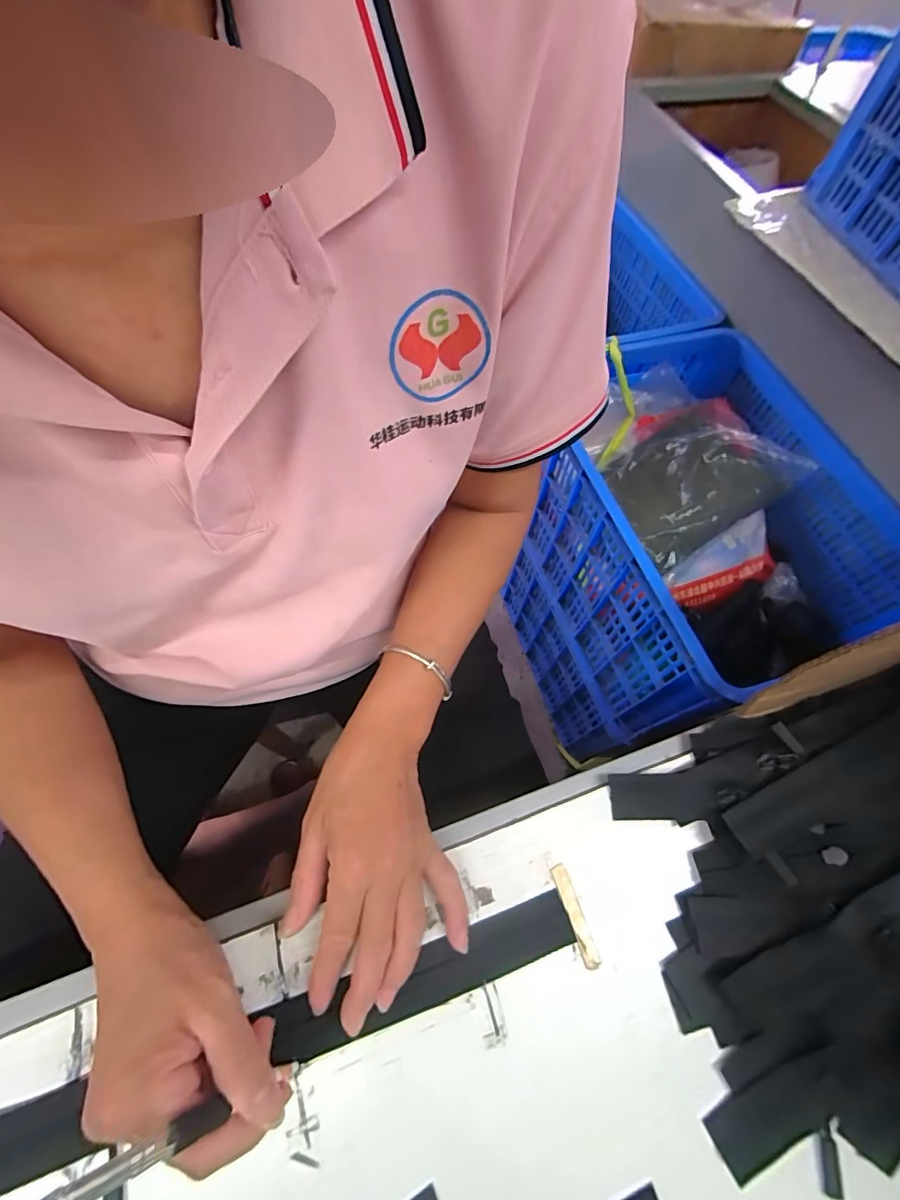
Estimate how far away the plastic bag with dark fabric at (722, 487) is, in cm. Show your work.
Edges: (658, 571), (813, 463)
Physical span ~ 32.9 cm
Span in the image = sqrt((813 - 658)**2 + (571 - 463)**2) = 189 px
Focal length ~ 470 px
Depth = focal length * physical span / span in the image = 470 * 32.9 / 189 = 81.8 cm
